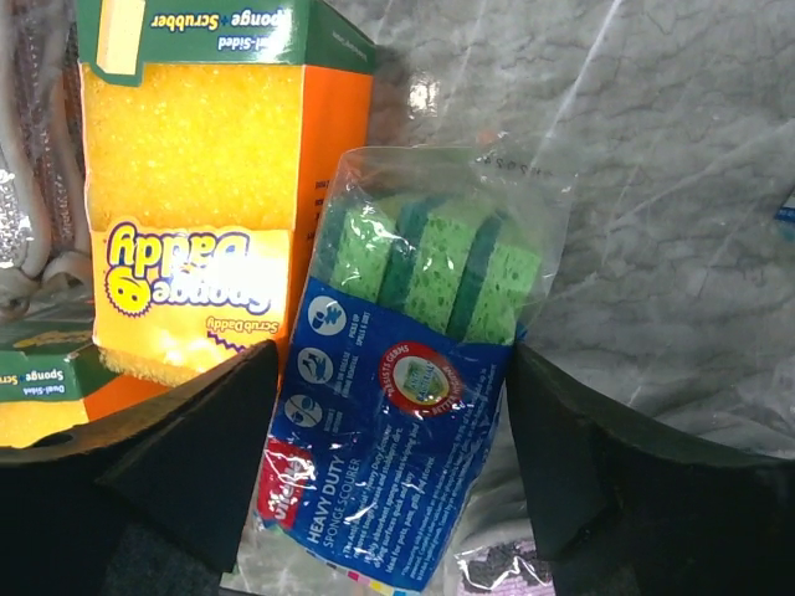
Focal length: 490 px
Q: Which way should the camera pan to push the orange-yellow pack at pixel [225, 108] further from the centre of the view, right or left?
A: right
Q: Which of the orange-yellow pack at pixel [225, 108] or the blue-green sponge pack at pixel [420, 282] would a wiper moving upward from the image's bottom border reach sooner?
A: the blue-green sponge pack
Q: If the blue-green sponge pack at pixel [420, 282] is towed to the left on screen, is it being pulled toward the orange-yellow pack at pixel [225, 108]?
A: yes
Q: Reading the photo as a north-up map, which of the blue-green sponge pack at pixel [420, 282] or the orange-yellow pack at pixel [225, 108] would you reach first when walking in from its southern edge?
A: the blue-green sponge pack
